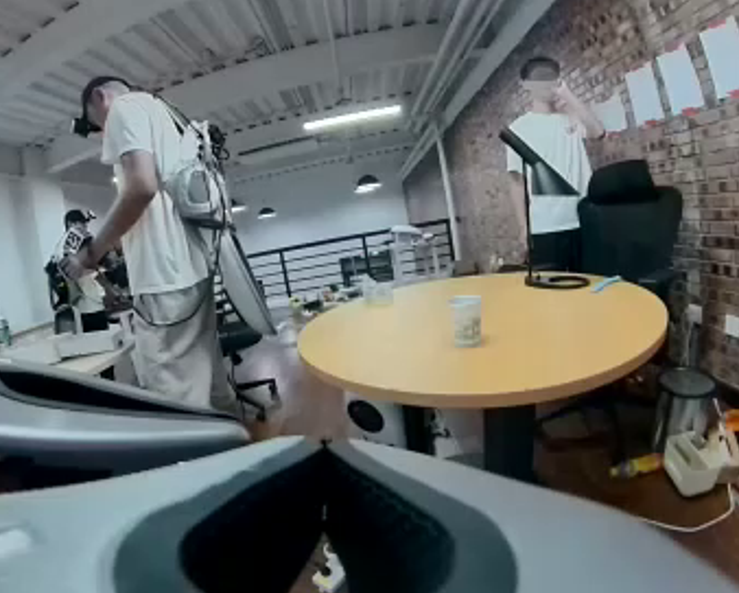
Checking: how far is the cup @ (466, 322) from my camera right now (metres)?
about 0.687 metres
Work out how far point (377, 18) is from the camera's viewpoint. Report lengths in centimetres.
about 266.6 centimetres
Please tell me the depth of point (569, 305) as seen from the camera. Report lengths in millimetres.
about 823 millimetres
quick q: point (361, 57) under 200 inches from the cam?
yes
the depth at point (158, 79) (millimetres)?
about 2685 millimetres
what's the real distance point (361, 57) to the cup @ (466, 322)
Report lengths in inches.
about 135.1 inches
